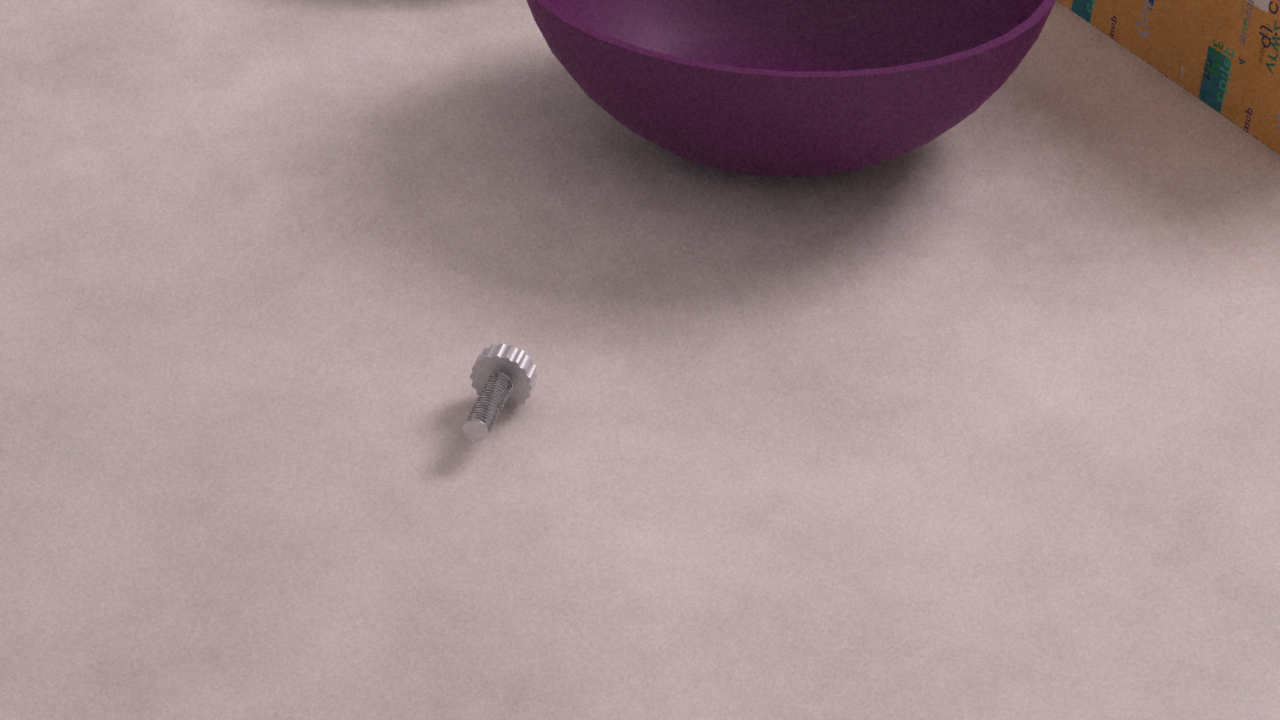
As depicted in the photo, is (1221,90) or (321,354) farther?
(1221,90)

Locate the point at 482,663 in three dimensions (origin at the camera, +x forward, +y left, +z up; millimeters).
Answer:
(375, 30, -58)

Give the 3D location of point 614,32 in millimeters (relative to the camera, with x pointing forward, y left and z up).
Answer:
(571, 7, 95)

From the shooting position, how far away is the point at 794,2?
1.949ft

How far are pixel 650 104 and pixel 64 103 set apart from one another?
182 mm

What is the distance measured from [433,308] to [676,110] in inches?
3.11

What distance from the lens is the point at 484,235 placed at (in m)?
0.506

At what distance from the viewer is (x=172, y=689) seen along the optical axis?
368mm

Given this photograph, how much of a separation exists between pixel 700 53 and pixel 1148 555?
0.785 feet

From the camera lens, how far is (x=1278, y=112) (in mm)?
545

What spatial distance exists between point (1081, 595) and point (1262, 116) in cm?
21.4

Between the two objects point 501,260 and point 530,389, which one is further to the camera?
point 501,260

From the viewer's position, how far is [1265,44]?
54.4cm

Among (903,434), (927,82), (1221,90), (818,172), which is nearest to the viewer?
(903,434)

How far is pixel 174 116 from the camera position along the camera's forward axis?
1.828ft

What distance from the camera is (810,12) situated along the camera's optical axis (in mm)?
593

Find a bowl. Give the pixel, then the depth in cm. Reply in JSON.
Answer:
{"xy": [790, 103], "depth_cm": 47.8}

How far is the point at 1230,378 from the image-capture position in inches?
18.04
